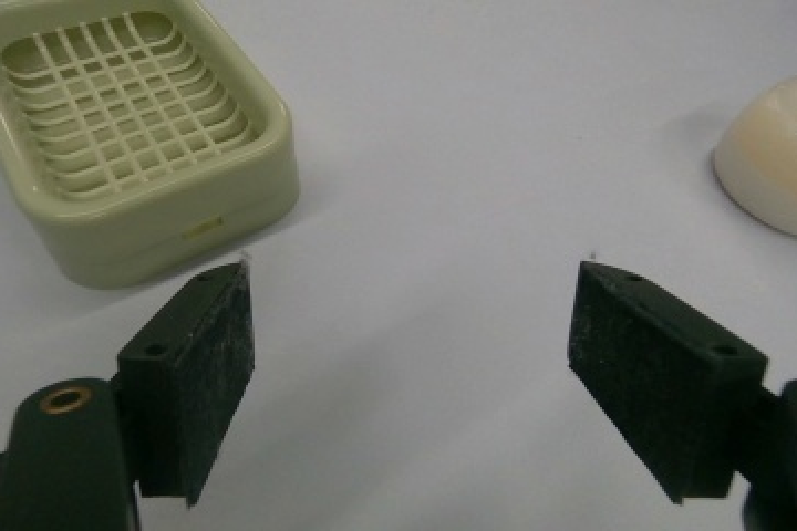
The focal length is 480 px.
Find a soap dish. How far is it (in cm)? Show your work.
Pixel: (125, 133)
Edges: (4, 168), (248, 57)
Apparent size = sqrt((248 - 4)^2 + (168 - 57)^2) = 268 px
Actual size: about 8.5 cm
Depth = focal length * actual size / apparent size = 480 * 8.5 / 268 = 15.2 cm
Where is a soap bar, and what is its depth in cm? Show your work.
Pixel: (784, 155)
Edges: (771, 89), (771, 226)
Apparent size = 226 - 89 = 137 px
Actual size: about 5.5 cm
Depth = focal length * actual size / apparent size = 480 * 5.5 / 137 = 19.3 cm
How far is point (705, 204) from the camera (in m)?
0.20
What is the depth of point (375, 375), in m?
0.14
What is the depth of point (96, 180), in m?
0.16
